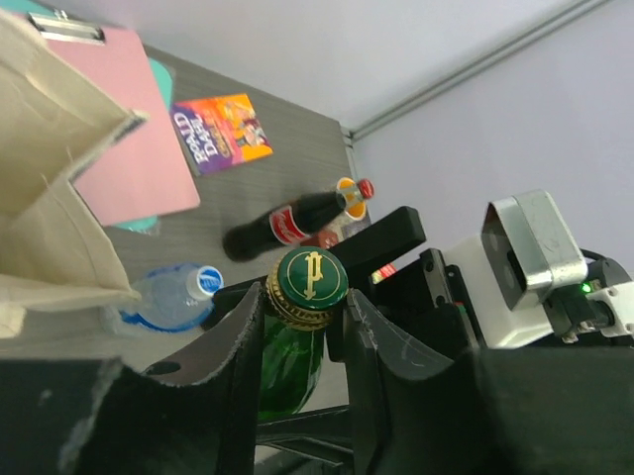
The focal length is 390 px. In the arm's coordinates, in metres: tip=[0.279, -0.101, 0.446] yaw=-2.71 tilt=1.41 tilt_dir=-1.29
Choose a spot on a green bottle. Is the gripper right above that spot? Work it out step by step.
Green bottle: at (307, 284)
Going straight down, the gripper lands at: (30, 384)
Gap right in the image ~ -0.014 m, ignoring height (the point only appears right of the landing spot because of the viewpoint)
Gap up in the image ~ -0.007 m, ignoring height (the point only appears above the landing spot because of the viewpoint)
Image right, in the arm's axes = (cos(yaw), sin(yaw)) = (cos(-2.71), sin(-2.71)) = (-0.908, -0.418)
Image up, in the arm's axes = (-sin(yaw), cos(yaw)) = (0.418, -0.908)
Move = gap right * image right + gap up * image up = -0.014 * (-0.908, -0.418) + (-0.007) * (0.418, -0.908) = (0.010, 0.012) m
Target = tip + move = (0.279, -0.101) + (0.010, 0.012) = (0.289, -0.089) m
Length of the move = sqrt(0.010**2 + 0.012**2) = 0.016 m
Lined up (within 0.02 m)? 0.016 < 0.02, so yes
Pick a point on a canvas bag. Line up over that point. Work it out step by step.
Canvas bag: at (60, 264)
Going straight down, the gripper lands at: (30, 384)
Gap right in the image ~ -0.048 m, ignoring height (the point only appears right of the landing spot because of the viewpoint)
Gap up in the image ~ 0.053 m
Image right, in the arm's axes = (cos(yaw), sin(yaw)) = (cos(-2.71), sin(-2.71)) = (-0.908, -0.418)
Image up, in the arm's axes = (-sin(yaw), cos(yaw)) = (0.418, -0.908)
Move = gap right * image right + gap up * image up = -0.048 * (-0.908, -0.418) + 0.053 * (0.418, -0.908) = (0.066, -0.028) m
Target = tip + move = (0.279, -0.101) + (0.066, -0.028) = (0.345, -0.129) m
Length of the move = sqrt(0.066**2 + (-0.028)**2) = 0.072 m
Lined up before the move (within 0.02 m)? 0.072 >= 0.02, so no
